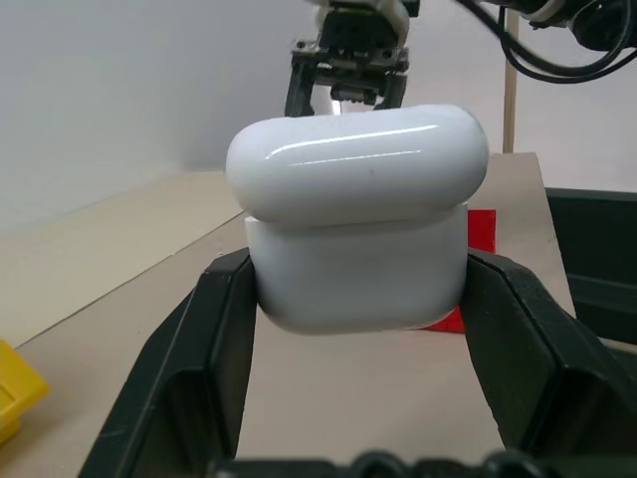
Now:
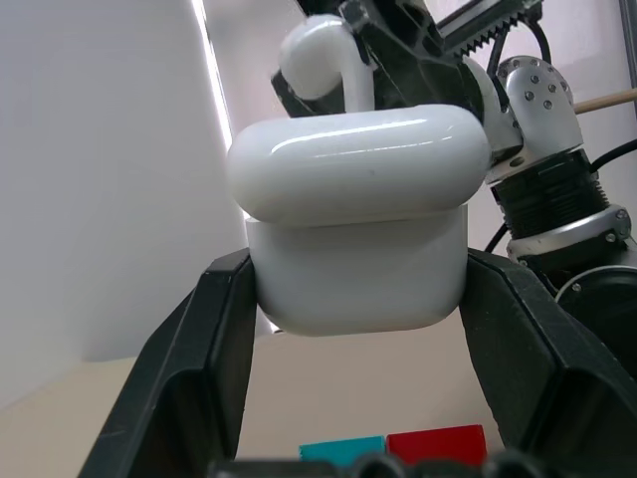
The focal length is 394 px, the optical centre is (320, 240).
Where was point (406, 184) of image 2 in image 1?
moved
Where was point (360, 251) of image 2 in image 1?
moved
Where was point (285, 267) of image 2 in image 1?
moved
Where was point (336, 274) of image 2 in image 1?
moved
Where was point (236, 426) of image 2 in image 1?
on the gripper
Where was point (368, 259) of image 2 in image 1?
moved
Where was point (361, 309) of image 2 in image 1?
moved
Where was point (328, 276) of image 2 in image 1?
moved
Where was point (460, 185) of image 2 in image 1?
on the gripper
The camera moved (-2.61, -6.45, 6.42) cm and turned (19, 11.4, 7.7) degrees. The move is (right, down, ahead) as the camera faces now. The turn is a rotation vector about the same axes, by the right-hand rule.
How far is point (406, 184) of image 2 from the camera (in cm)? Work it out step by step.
Match in image 1: it moved, so can't triangulate
Depth ≈ 6.9 cm
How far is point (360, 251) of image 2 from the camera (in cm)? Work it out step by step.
Match in image 1: it moved, so can't triangulate
Depth ≈ 8.3 cm
